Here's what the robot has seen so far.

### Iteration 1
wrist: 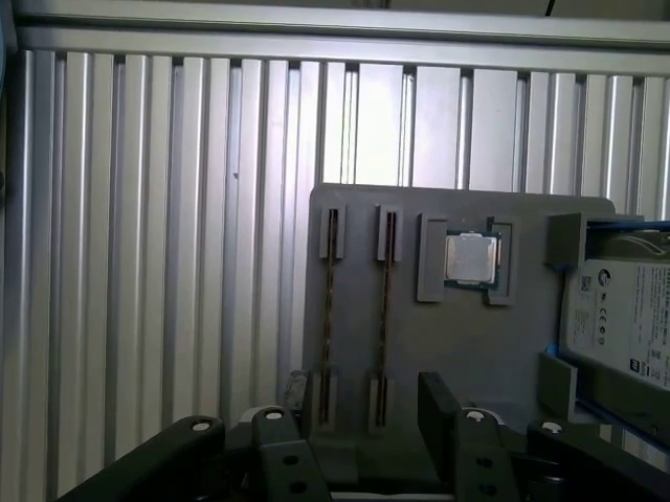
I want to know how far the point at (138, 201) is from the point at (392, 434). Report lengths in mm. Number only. 234
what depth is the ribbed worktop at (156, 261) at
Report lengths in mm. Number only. 282

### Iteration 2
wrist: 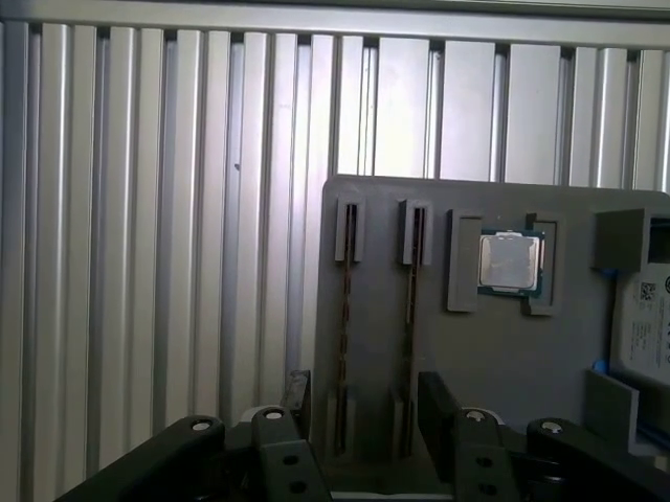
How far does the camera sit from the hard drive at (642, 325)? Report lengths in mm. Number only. 214

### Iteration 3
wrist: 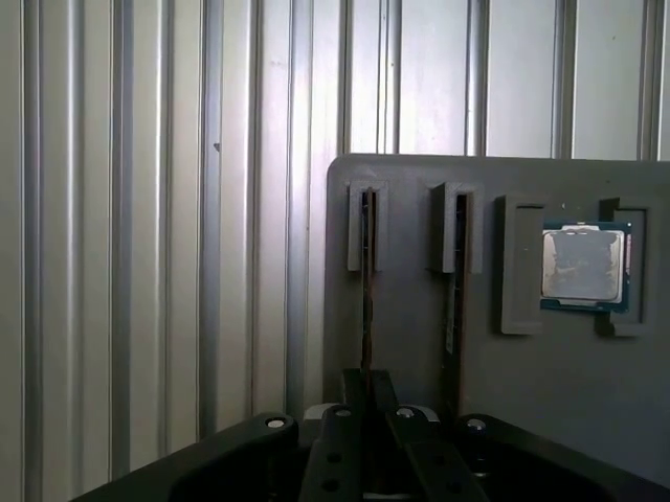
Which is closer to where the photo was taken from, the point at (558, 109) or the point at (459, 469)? point at (459, 469)
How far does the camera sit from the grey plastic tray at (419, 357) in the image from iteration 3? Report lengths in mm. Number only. 181
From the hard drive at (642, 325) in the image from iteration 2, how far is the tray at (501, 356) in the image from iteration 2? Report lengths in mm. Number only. 72
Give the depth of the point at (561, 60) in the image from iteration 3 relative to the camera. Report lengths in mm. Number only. 184
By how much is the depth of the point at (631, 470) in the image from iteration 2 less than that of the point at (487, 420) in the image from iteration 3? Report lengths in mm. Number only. 25
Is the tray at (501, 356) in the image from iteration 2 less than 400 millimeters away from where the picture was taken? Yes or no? yes
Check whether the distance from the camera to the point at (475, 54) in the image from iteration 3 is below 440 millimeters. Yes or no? yes
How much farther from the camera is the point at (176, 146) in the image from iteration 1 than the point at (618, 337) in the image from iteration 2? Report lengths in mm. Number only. 52
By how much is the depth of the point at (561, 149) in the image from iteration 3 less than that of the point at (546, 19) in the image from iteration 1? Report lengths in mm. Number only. 95
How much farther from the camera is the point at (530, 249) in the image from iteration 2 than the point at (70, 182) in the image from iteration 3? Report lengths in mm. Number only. 45
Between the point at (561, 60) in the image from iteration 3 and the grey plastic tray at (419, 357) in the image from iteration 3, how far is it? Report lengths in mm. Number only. 148
